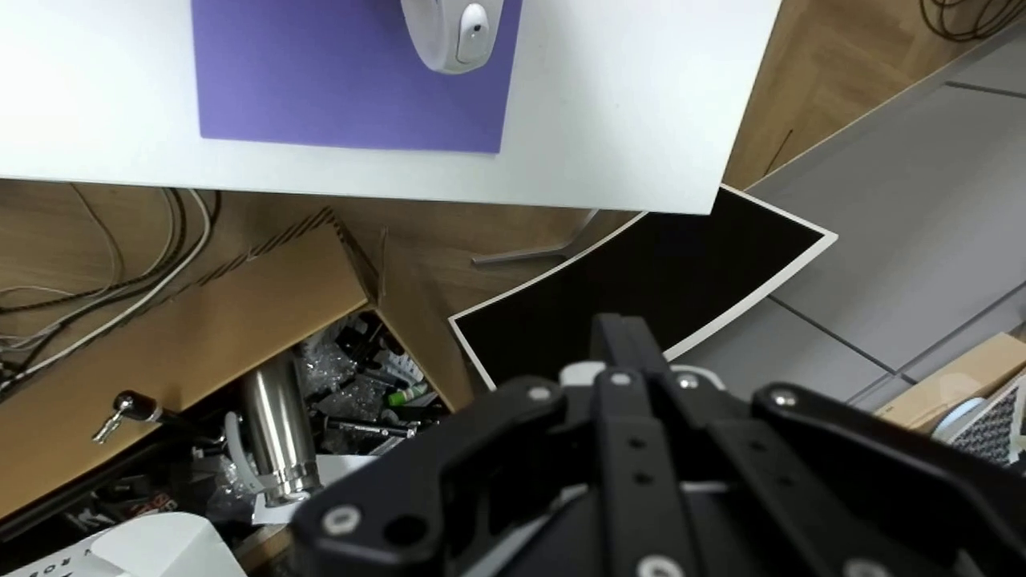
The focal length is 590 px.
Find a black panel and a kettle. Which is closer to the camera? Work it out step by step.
Black panel: pixel (609, 280), depth ≈ 135.3 cm
Kettle: pixel (441, 36), depth ≈ 35.6 cm
Compare the depths: 35.6 < 135.3
Closer to the camera: kettle
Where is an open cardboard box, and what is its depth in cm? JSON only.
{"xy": [224, 312], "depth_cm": 95.8}
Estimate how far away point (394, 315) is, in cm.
95.4
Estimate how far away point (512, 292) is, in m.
1.433
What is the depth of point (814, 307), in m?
1.249
